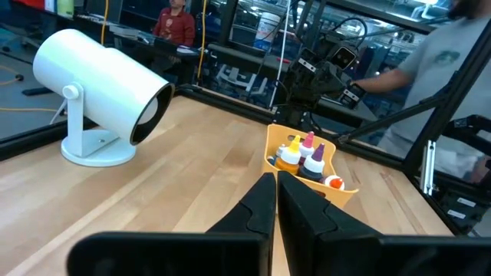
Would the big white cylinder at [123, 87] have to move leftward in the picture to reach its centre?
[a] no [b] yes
a
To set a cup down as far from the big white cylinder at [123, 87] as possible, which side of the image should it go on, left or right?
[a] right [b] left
a
